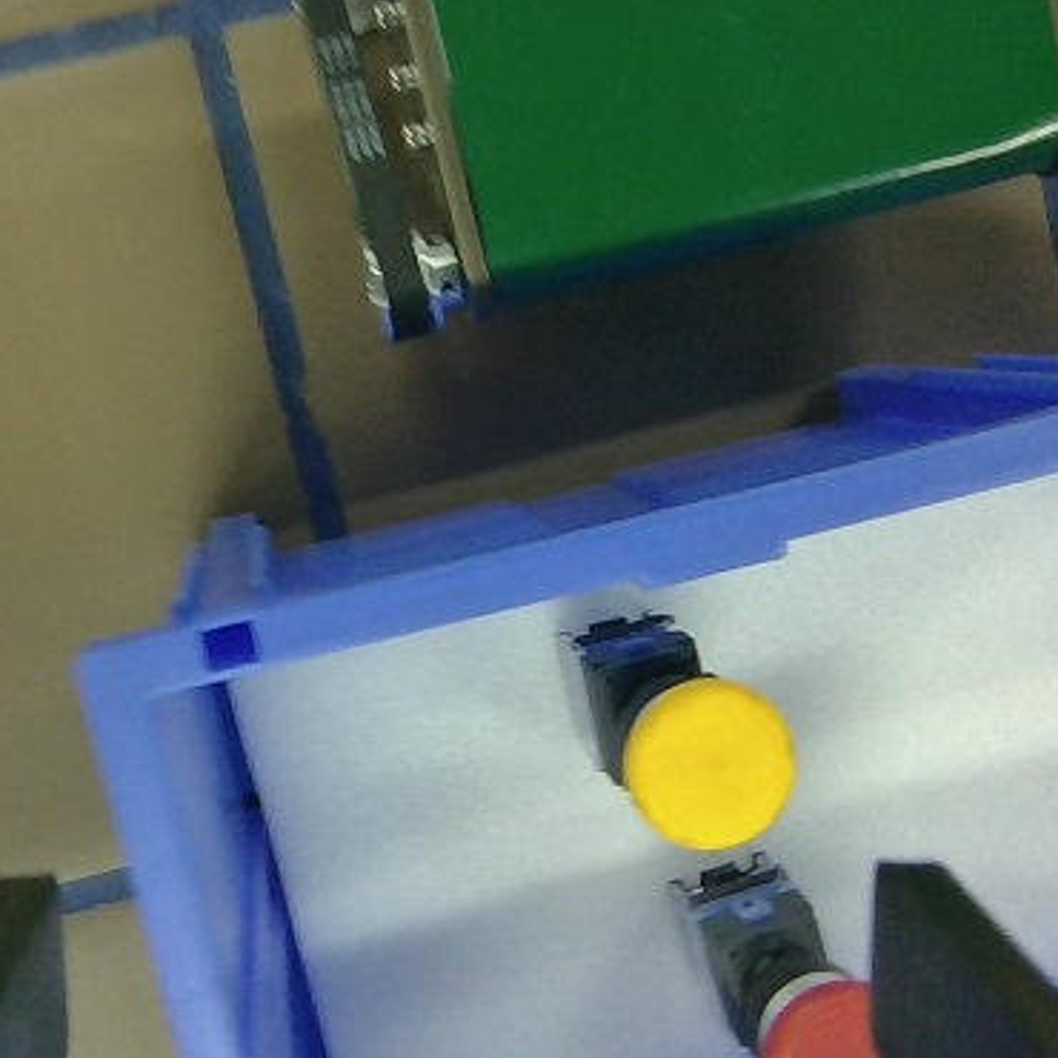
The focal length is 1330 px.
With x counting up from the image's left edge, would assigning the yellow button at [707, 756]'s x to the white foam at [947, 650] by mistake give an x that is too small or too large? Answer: Too small.
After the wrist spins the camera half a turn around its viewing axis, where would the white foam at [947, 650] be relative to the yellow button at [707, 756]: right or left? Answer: Left.
